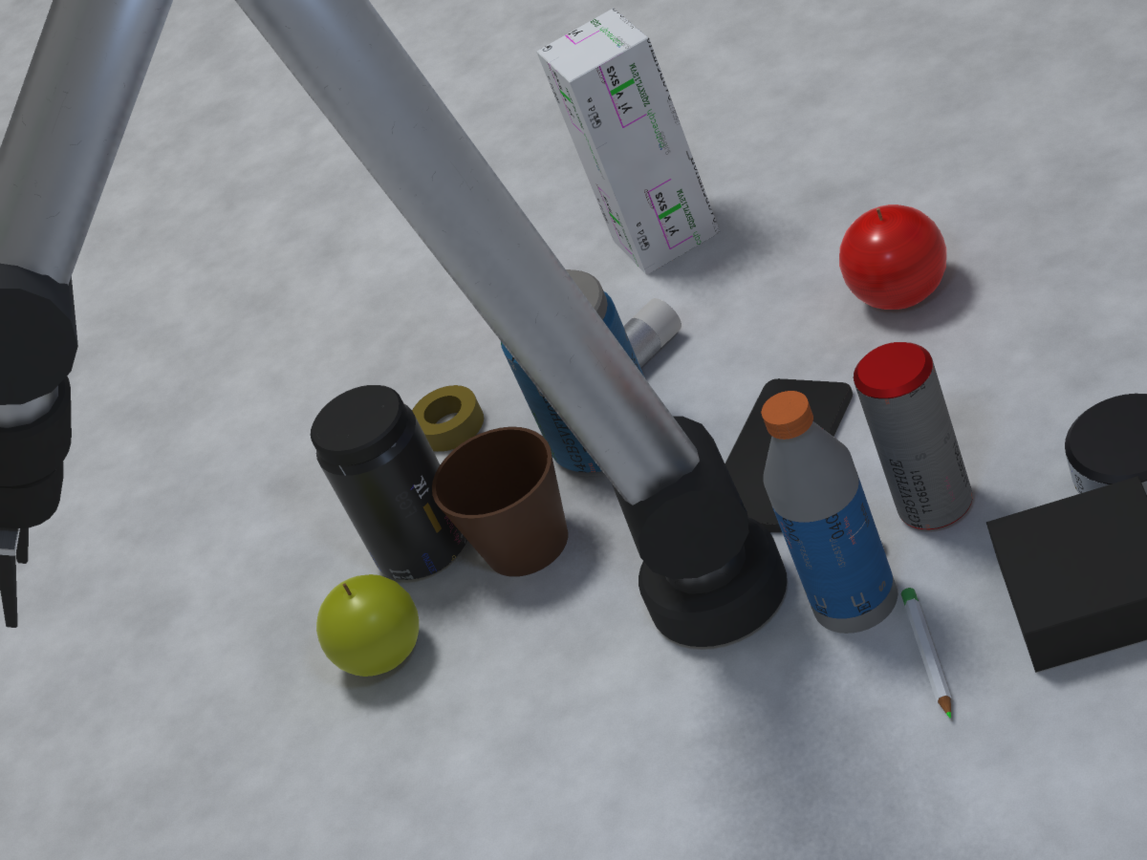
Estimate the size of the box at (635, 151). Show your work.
Real span: about 20.8 cm
Opposite edges: (584, 24), (678, 255)
Span in pixels = sqrt((678 - 584)^2 + (255 - 24)^2) = 249 px
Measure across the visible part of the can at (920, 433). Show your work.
Real span: about 5.1 cm
Opposite edges: (876, 448), (951, 423)
Span in pixels = sqrt((951 - 876)^2 + (448 - 423)^2) = 79 px
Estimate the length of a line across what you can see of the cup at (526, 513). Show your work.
Real span: about 10.8 cm
Opposite edges: (465, 441), (560, 553)
Span in pixels = sqrt((560 - 465)^2 + (553 - 441)^2) = 147 px
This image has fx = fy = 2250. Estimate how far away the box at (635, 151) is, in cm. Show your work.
Depth = focal length * real span / span in pixels = 2250 * 20.8 / 249 = 188.0 cm
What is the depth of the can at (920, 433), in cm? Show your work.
Depth = focal length * real span / span in pixels = 2250 * 5.1 / 79 = 145.3 cm
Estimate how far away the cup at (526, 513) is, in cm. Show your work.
Depth = focal length * real span / span in pixels = 2250 * 10.8 / 147 = 165.3 cm
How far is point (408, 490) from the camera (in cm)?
161.9
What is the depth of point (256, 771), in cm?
158.7
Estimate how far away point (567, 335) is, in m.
1.36
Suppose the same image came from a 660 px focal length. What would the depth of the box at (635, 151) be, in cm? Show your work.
Depth = focal length * real span / span in pixels = 660 * 20.8 / 249 = 55.1 cm
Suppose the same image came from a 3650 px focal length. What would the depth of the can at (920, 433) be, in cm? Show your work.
Depth = focal length * real span / span in pixels = 3650 * 5.1 / 79 = 235.6 cm
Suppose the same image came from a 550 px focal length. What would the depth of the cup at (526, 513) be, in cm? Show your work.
Depth = focal length * real span / span in pixels = 550 * 10.8 / 147 = 40.4 cm
